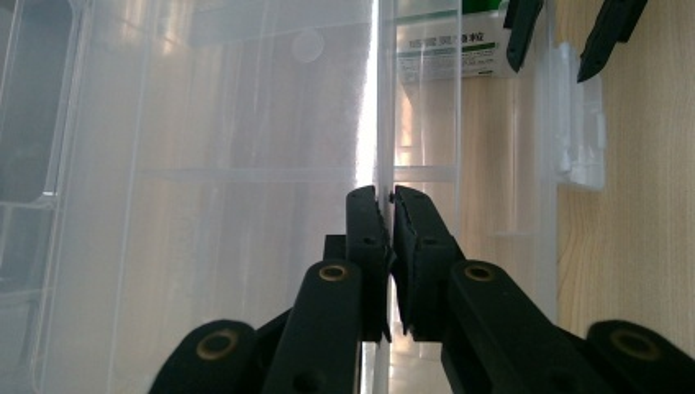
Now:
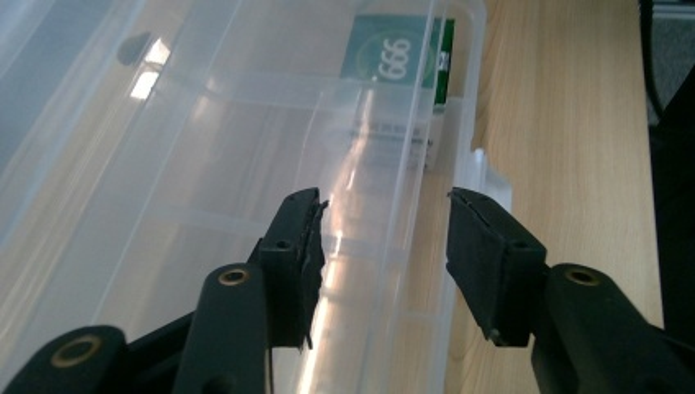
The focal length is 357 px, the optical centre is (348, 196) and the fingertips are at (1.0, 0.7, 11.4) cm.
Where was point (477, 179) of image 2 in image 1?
[567, 77]
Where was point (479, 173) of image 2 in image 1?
[568, 69]
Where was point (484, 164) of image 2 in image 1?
[572, 59]
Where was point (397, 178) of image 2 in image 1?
[455, 93]
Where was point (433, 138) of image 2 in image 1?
[496, 39]
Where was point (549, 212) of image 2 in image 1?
[645, 94]
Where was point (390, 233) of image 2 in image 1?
[460, 154]
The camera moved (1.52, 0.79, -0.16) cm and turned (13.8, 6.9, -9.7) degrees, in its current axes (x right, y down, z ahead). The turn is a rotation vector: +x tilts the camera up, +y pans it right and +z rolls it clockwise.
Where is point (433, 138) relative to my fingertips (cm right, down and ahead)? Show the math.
Match in image 1: (496, 39)
Lens distortion: small
Without the rotation = (496, 39) rotated by (-13.8, -6.9, 9.7) degrees = (455, 158)
Shift in x = 455 - 433 = 22 px
Pixels from centre = 455 - 348 = 107 px
Depth = (focal length · move right - pixels from centre · move ahead) / shift = (357 · 1.52 - 107 · (-0.16)) / 22 = (542.64 - (-17.12)) / 22 = 559.76 / 22 = 25.4 cm
Right of the camera = (x - centre x) · depth / focal length = (433 - 348) · 25.4 / 357 = 6.0 cm
Down from the camera = (y - centre y) · depth / focal length = (138 - 196) · 25.4 / 357 = -4.1 cm
Offset = (right, down, depth) - fingertips = (6.0, -4.1, 25.4) - (1.0, 0.7, 11.4) = (5.0, -4.8, 14.0) cm
Is that point where the fingertips would close? no
